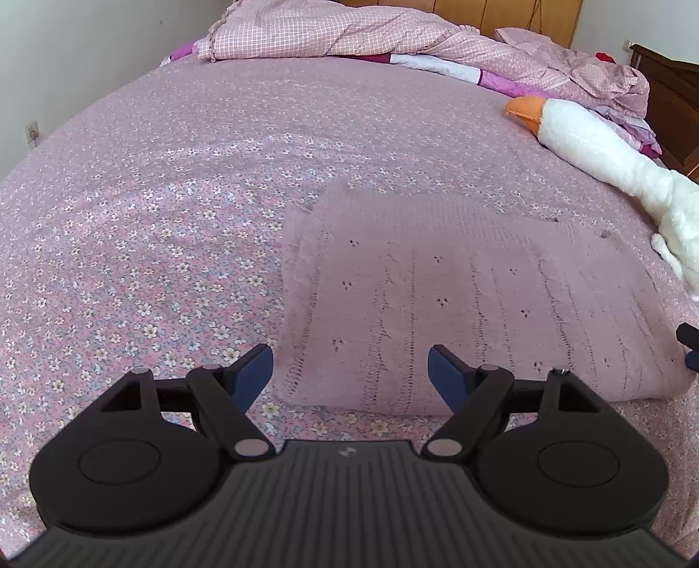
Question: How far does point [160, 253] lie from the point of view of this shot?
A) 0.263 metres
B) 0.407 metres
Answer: A) 0.263 metres

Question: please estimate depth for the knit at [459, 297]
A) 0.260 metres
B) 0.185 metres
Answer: A) 0.260 metres

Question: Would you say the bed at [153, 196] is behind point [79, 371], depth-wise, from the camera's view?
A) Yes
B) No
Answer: A) Yes

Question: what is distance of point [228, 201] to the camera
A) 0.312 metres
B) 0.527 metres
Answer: A) 0.312 metres

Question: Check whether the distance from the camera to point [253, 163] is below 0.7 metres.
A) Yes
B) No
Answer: A) Yes

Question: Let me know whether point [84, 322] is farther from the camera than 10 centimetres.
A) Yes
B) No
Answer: A) Yes

